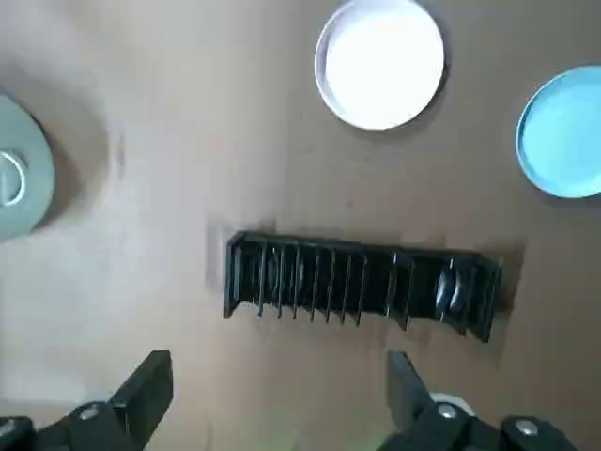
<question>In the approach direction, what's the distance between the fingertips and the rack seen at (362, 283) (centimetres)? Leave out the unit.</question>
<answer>39.6</answer>
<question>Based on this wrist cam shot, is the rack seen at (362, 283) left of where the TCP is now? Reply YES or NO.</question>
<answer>NO</answer>
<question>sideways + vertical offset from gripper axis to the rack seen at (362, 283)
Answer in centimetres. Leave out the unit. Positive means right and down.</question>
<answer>9.9, 7.8</answer>
